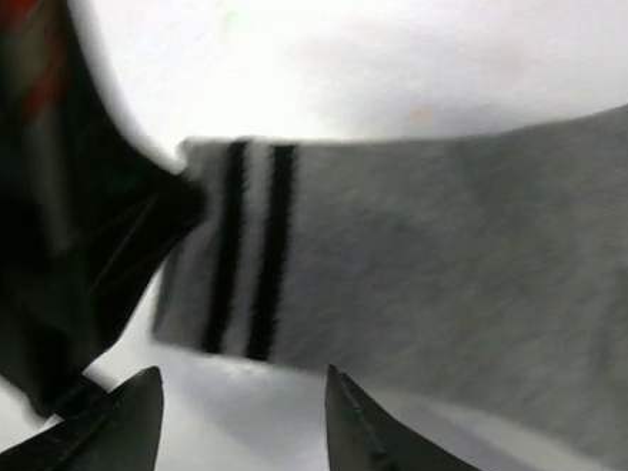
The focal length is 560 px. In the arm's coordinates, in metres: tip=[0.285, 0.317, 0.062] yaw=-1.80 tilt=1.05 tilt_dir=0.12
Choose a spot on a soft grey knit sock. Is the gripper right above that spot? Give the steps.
Soft grey knit sock: at (514, 276)
Spot straight below the gripper: (324, 380)
Offset right in the picture ≈ 0.060 m
Offset up in the picture ≈ 0.032 m
Picture right, in the arm's axes = (cos(yaw), sin(yaw)) = (cos(-1.80), sin(-1.80)) = (-0.227, -0.974)
Picture up, in the arm's axes = (-sin(yaw), cos(yaw)) = (0.974, -0.227)
Move = offset right × picture right + offset up × picture up = 0.060 × (-0.227, -0.974) + 0.032 × (0.974, -0.227) = (0.018, -0.066) m
Goal = tip + move = (0.285, 0.317) + (0.018, -0.066) = (0.303, 0.251) m
Length of the move = √(0.018² + (-0.066)²) = 0.068 m
Lined up (within 0.02 m)? 0.068 ≥ 0.02, so no
